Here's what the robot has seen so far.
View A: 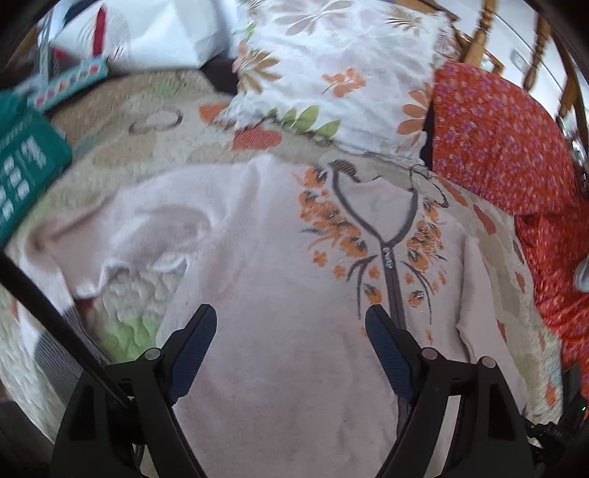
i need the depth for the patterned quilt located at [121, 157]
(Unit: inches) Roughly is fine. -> approximately 10 in
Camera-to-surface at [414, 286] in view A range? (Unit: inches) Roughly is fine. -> approximately 9 in
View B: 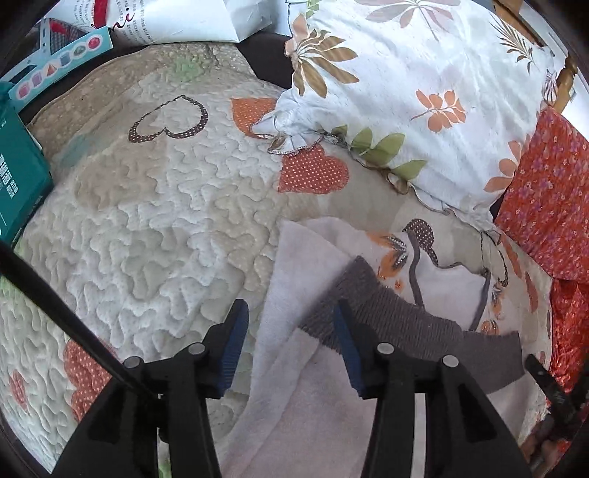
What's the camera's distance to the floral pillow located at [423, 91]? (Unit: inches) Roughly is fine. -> approximately 8 in
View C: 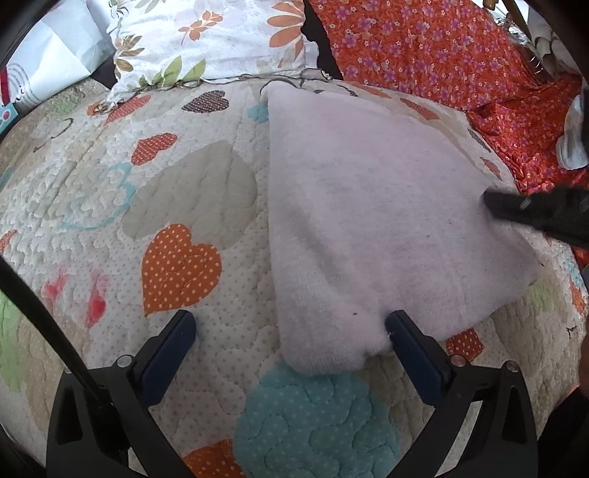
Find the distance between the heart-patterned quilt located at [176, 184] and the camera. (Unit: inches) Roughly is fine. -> approximately 7 in
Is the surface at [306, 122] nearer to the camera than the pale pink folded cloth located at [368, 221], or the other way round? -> the pale pink folded cloth located at [368, 221]
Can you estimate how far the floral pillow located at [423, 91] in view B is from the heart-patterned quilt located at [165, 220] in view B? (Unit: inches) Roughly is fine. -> approximately 13 in
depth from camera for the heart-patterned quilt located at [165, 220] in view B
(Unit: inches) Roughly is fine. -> approximately 7 in
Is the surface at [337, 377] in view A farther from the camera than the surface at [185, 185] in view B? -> no
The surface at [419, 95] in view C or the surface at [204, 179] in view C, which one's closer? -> the surface at [204, 179] in view C
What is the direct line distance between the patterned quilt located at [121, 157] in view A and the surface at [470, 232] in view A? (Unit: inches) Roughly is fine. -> approximately 25 in
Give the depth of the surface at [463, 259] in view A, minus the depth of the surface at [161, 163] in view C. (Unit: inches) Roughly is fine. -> 4 in
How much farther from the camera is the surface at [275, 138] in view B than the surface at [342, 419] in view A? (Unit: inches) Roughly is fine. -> 4 in
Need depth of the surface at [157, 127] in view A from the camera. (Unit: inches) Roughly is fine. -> approximately 12 in
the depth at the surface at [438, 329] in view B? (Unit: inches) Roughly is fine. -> approximately 7 in
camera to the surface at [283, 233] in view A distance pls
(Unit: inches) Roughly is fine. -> approximately 10 in
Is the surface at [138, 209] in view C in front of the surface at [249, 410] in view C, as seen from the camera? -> no
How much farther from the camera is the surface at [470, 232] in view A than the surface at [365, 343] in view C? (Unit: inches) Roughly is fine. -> 11 in
